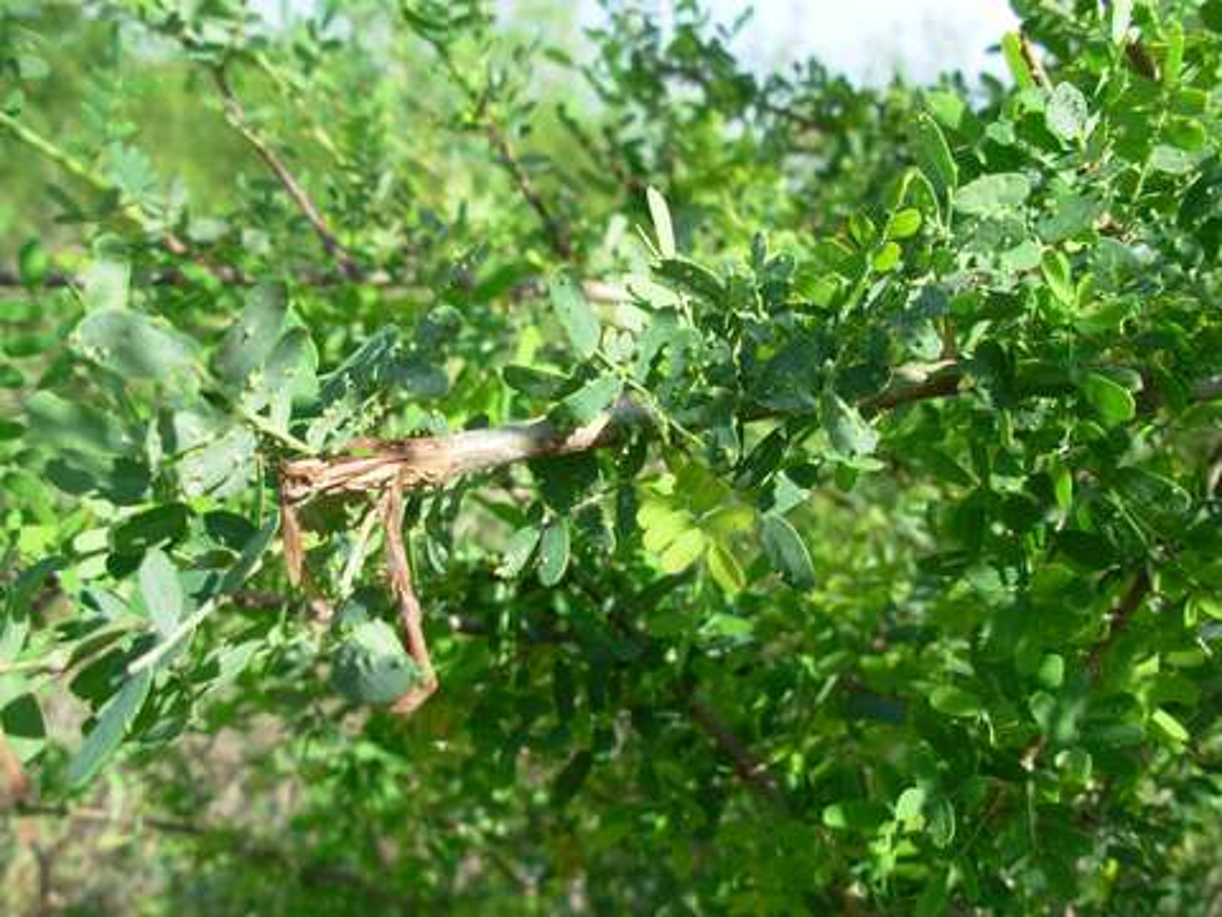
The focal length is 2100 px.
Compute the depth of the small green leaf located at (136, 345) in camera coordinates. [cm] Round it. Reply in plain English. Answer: The small green leaf located at (136, 345) lies at roughly 36 cm from the camera.
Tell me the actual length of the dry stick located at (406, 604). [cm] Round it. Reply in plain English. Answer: The object referred to as the dry stick located at (406, 604) is roughly 4 cm long.
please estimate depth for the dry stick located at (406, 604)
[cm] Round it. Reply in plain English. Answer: Relative to the camera, the dry stick located at (406, 604) sits at a depth of 39 cm.
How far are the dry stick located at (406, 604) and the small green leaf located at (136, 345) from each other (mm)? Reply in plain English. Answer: The 3D distance between the dry stick located at (406, 604) and the small green leaf located at (136, 345) comes to 70 mm.
